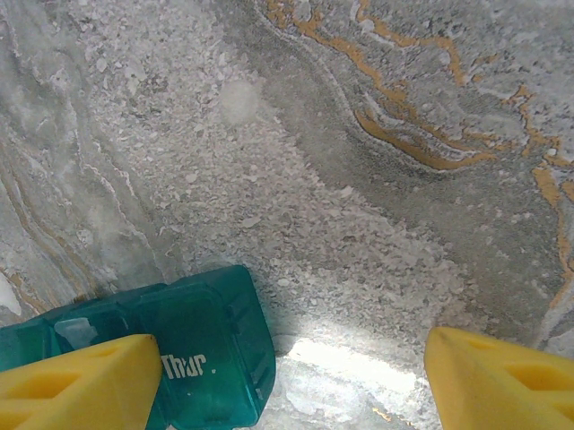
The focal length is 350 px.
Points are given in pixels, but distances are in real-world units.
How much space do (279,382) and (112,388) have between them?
55 millimetres

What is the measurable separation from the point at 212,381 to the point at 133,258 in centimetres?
5.2

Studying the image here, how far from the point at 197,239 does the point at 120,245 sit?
0.030 metres

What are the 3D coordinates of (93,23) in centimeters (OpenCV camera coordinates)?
(-6.0, -5.9, 10.7)

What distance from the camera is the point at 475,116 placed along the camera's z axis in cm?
8.4

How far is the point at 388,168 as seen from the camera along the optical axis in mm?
91

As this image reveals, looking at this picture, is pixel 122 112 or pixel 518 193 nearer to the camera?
pixel 518 193

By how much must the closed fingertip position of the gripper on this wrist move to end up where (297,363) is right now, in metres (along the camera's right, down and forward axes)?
(0.002, 0.011, 0.015)

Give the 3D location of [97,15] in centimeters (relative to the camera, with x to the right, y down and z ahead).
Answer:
(-5.8, -6.1, 10.6)

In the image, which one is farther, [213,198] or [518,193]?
[213,198]

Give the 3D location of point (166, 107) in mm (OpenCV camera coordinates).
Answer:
(-37, -32, 105)

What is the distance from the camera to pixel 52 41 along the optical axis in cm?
11.2

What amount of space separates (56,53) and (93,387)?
0.105 m

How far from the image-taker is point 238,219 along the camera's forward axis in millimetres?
105

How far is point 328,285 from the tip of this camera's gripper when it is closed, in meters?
0.020

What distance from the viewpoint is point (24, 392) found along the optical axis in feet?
0.221

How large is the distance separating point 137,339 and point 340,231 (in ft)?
0.193

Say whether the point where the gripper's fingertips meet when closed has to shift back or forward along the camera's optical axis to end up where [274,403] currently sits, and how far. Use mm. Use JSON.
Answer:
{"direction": "forward", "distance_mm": 20}

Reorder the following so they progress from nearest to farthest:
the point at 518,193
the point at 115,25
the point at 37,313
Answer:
the point at 518,193 < the point at 115,25 < the point at 37,313

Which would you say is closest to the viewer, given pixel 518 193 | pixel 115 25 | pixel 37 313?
pixel 518 193

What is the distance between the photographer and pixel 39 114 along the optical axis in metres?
0.119

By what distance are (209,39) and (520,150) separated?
0.086 m

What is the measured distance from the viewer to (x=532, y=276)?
0.086m

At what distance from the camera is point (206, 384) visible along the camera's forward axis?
0.299 feet

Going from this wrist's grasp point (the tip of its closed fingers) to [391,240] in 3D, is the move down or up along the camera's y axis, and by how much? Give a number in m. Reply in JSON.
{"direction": "up", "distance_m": 0.029}

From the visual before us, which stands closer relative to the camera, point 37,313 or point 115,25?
point 115,25

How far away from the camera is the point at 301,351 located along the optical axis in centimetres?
10.7
